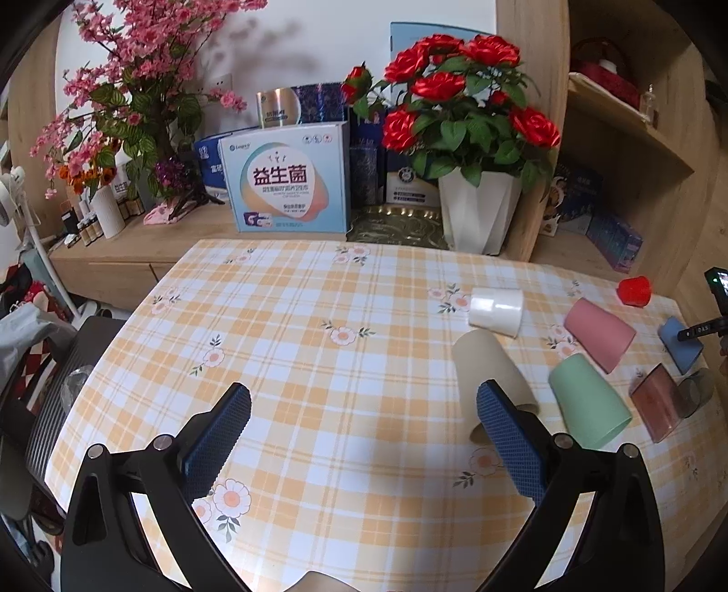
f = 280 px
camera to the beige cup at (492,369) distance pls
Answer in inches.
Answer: 9.1 in
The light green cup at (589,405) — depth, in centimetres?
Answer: 19.3 cm
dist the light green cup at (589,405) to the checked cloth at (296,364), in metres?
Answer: 0.322 m
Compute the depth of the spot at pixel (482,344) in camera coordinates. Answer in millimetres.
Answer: 260 mm
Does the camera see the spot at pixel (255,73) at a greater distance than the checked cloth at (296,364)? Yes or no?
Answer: yes
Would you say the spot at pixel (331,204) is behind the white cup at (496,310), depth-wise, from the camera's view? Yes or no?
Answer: yes
